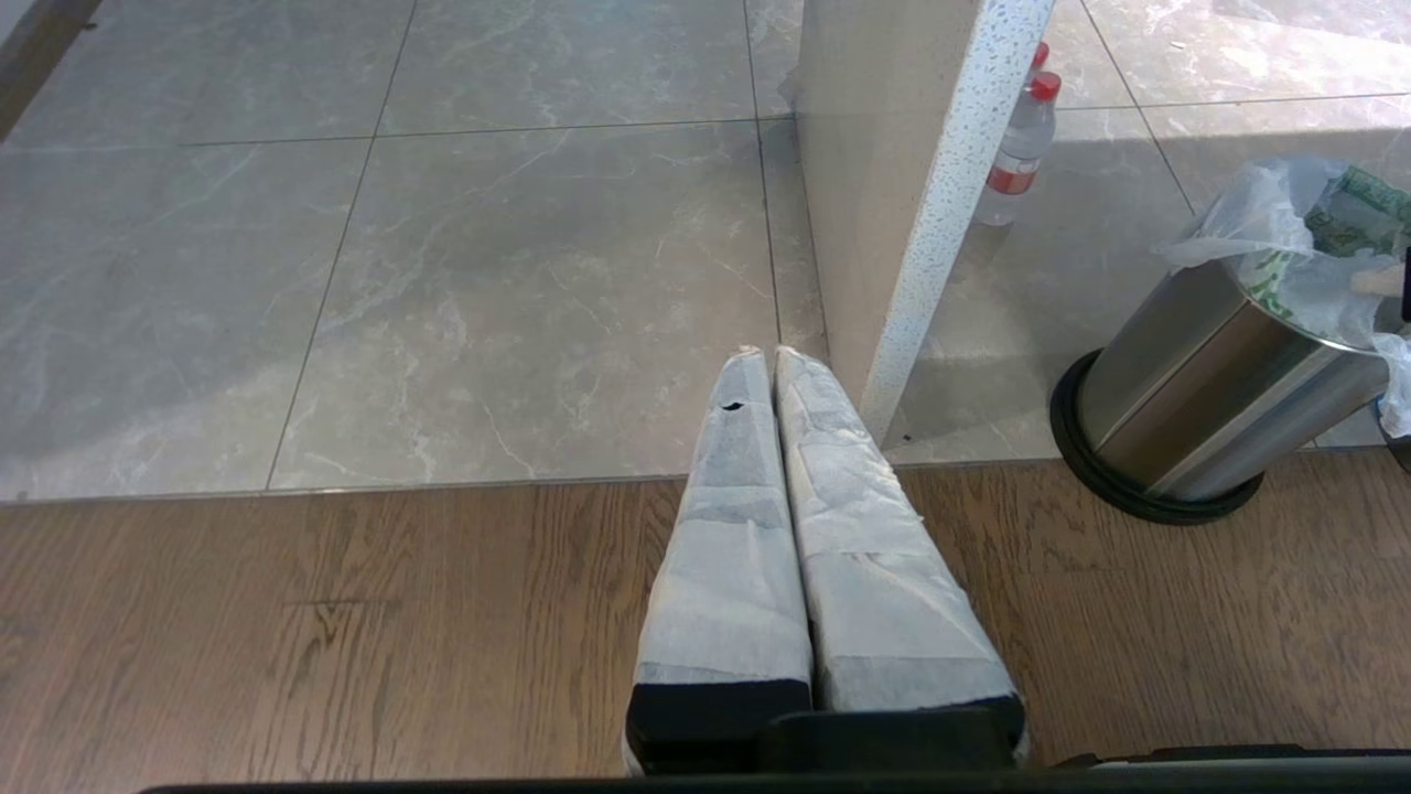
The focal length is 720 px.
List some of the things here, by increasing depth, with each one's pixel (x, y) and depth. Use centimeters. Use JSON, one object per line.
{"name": "plastic trash bag", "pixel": [1298, 233], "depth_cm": 52.8}
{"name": "metal trash can", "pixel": [1181, 418], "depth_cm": 69.9}
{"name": "clear plastic bottle", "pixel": [1031, 130], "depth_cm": 89.4}

